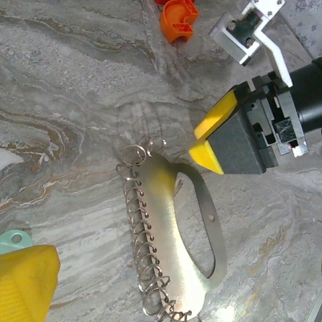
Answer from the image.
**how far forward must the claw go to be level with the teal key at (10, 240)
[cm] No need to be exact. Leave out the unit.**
7

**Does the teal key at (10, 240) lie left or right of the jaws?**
left

